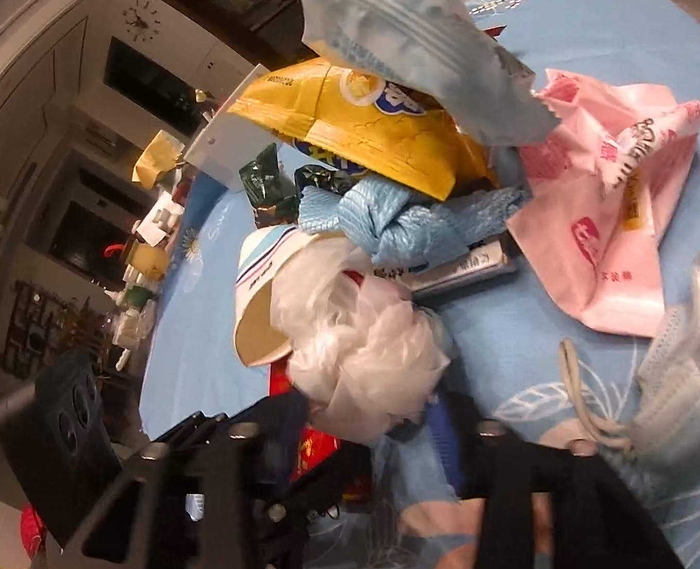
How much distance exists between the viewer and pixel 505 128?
2.62 inches

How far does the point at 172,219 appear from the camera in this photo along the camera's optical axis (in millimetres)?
718

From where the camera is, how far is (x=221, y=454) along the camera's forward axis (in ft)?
0.220

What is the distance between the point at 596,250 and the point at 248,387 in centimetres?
24.3

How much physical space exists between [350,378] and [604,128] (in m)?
0.115

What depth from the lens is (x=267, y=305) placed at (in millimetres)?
158

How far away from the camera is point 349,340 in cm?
9.4

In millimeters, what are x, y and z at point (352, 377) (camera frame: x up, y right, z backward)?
(-28, 1, -92)

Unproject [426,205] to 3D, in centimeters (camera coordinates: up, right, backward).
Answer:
(3.0, 2.9, -11.6)

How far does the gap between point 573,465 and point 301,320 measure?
3.69 inches

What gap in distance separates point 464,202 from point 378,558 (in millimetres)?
165

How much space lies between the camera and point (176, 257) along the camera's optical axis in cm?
54.5

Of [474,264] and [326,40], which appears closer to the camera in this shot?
[326,40]

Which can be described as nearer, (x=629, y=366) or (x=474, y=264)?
(x=629, y=366)

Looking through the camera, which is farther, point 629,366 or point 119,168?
point 119,168

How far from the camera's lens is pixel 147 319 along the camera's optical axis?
640mm

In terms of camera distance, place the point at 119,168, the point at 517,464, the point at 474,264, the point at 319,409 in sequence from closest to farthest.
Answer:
the point at 517,464
the point at 319,409
the point at 474,264
the point at 119,168

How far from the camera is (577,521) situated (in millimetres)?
39

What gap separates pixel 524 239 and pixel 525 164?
0.026 m

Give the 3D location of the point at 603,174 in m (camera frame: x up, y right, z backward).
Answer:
(0.033, 0.074, -0.067)

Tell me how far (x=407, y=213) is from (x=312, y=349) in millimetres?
58

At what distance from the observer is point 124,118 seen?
2.673m

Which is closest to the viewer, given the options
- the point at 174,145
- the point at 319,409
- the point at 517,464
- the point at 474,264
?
the point at 517,464
